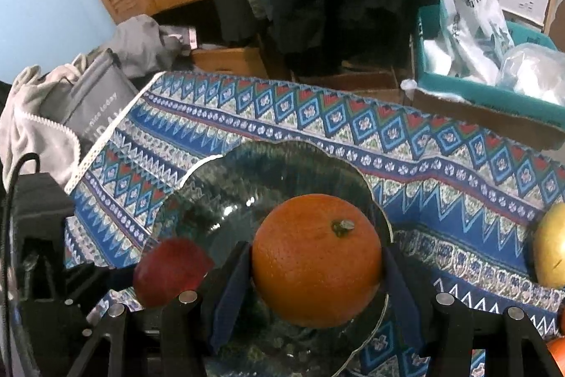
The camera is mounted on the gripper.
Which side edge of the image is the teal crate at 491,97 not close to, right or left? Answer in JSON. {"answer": "left"}
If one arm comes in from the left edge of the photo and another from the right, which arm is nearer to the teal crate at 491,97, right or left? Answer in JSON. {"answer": "right"}
